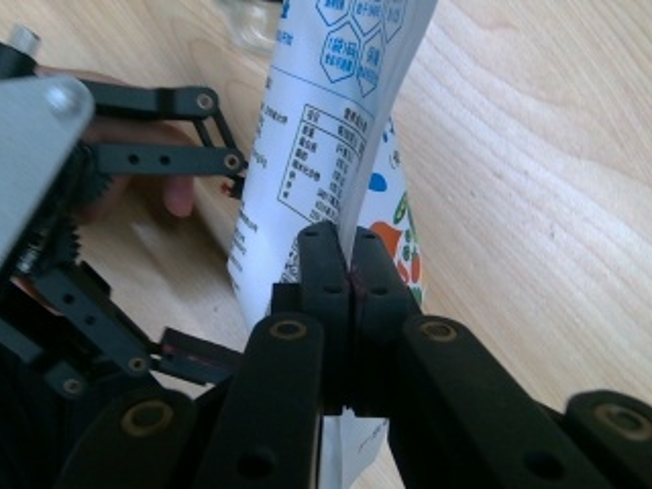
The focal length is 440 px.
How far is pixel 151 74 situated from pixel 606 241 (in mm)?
256

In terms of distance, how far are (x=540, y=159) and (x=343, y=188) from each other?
0.156 meters

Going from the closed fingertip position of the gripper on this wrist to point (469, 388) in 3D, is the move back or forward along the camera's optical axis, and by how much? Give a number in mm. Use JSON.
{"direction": "back", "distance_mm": 52}

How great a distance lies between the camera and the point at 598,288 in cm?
24.2

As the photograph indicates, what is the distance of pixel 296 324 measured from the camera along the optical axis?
7.5 cm

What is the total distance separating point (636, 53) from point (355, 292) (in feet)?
0.782

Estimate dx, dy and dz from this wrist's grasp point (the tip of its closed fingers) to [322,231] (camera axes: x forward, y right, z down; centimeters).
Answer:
(0.6, -0.3, -1.0)

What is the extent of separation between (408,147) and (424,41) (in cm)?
5.5

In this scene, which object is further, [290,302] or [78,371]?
[78,371]

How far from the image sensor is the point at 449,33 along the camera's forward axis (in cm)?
23.1

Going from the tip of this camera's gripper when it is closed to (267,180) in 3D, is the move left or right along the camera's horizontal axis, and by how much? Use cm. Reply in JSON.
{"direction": "left", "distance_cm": 2.0}

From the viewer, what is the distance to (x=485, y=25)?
0.759 feet

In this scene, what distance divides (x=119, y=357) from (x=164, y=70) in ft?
0.506

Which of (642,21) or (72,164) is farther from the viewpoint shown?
(642,21)

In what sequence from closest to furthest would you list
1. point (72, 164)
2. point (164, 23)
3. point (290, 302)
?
point (290, 302) < point (72, 164) < point (164, 23)

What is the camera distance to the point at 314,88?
12.4cm

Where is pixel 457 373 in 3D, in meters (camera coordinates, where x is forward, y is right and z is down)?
(0.064, 0.019, 0.018)

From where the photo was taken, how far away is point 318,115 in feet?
0.412

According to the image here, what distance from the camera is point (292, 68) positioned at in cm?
12.8

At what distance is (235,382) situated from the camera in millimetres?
60

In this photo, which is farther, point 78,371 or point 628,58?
point 628,58

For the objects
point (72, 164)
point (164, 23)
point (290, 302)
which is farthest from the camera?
point (164, 23)

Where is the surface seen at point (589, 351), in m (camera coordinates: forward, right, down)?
(0.245, 0.140, 0.057)

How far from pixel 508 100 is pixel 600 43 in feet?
0.175

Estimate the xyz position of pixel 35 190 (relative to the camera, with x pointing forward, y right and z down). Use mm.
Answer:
(120, -82, -15)

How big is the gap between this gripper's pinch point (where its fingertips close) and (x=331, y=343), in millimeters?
33

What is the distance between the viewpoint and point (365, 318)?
0.080 metres
